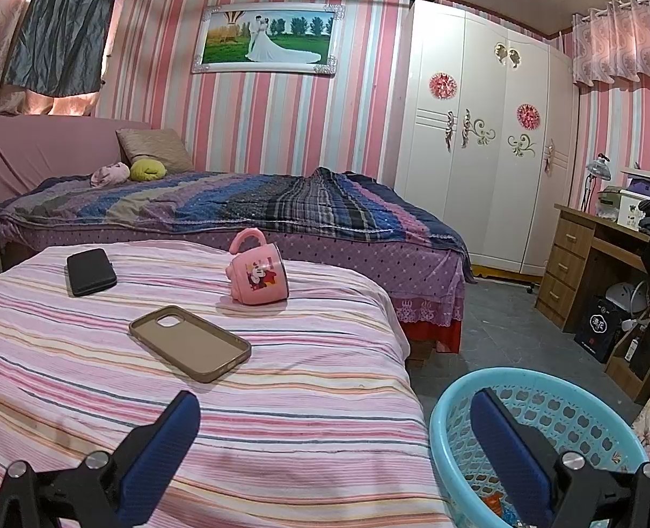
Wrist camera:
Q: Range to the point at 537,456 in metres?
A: About 0.06m.
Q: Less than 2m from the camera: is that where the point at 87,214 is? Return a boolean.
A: True
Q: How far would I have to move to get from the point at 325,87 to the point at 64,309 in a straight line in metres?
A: About 2.84m.
